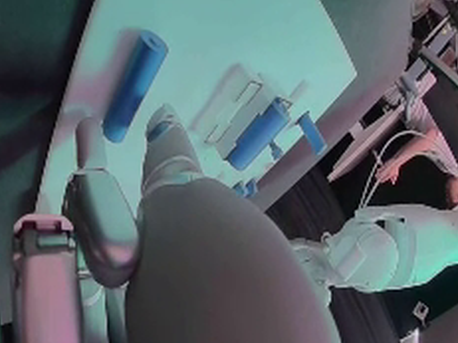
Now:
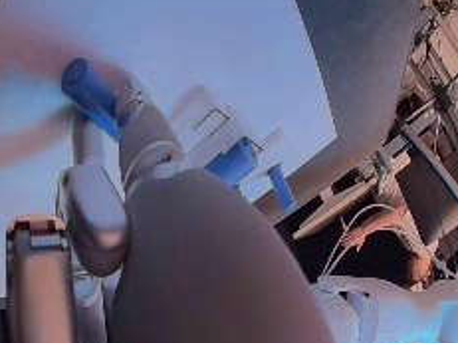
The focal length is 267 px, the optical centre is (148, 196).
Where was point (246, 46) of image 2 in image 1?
[269, 22]
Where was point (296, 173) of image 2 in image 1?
[324, 116]
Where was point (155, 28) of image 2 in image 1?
[198, 29]
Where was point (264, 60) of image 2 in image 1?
[284, 29]
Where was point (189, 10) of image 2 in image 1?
[223, 8]
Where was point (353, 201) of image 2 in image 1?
[384, 132]
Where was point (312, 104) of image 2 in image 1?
[330, 52]
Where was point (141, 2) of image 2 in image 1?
[187, 12]
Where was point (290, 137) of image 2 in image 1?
[314, 86]
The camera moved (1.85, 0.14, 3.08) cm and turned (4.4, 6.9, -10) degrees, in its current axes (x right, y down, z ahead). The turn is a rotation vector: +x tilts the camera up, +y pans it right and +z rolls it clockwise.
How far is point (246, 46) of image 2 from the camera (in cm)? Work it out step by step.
In image 1: (269, 22)
Lens distortion: too large to triangulate
Depth by eye: about 13.2 cm
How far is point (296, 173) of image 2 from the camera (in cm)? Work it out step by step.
In image 1: (324, 116)
Lens distortion: too large to triangulate
Depth by eye: about 37.4 cm
